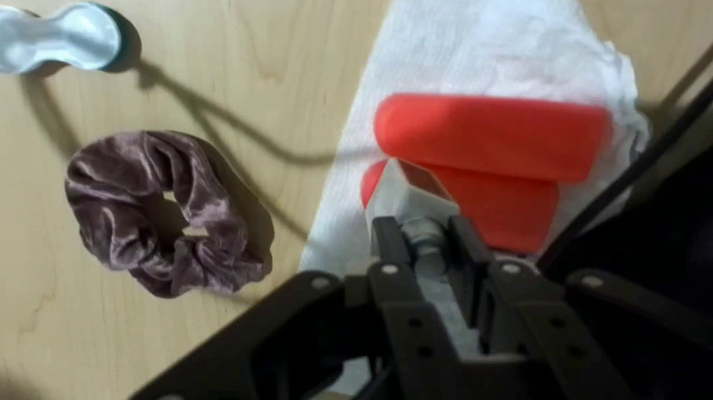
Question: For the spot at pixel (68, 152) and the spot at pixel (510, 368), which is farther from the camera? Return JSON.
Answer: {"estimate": "spot at pixel (68, 152)"}

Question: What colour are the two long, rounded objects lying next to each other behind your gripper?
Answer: They are both bright red.

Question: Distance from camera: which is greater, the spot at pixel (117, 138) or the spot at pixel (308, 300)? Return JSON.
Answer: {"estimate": "spot at pixel (117, 138)"}

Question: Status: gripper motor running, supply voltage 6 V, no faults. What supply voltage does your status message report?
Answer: The reported supply voltage is 6 V.

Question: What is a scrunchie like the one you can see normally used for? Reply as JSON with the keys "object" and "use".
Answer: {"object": "scrunchie", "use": "tying back hair"}

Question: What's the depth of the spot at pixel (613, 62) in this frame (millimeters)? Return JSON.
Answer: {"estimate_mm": 243}

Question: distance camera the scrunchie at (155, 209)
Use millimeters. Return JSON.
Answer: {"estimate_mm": 267}

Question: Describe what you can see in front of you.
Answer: My dark gripper is over a light wooden surface, with a small pale, angular object at its fingertips. Beyond it, two long red objects with rounded ends lie on a white cloth. To the left are a mauve velvety scrunchie and, near the top corner, part of a small pale blue and white object.

